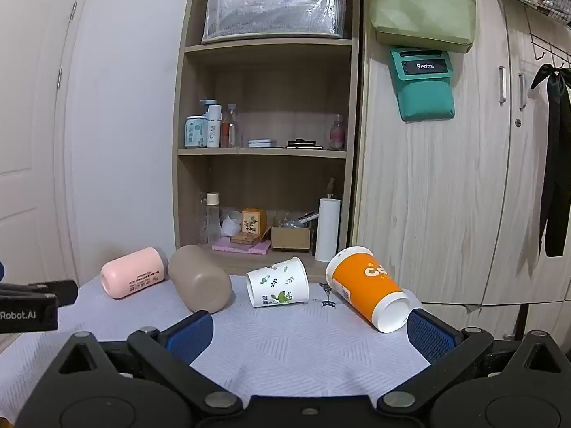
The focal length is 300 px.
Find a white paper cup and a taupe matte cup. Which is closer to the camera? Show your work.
White paper cup: at (280, 284), depth ≈ 42.3 cm
Taupe matte cup: at (203, 286), depth ≈ 38.2 cm
Compare the depths: 38.2 < 42.3
Answer: taupe matte cup
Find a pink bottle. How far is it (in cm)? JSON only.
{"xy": [126, 275], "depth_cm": 40.4}
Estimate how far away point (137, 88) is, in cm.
102.8
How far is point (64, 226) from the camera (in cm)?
114.4
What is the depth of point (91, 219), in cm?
120.8
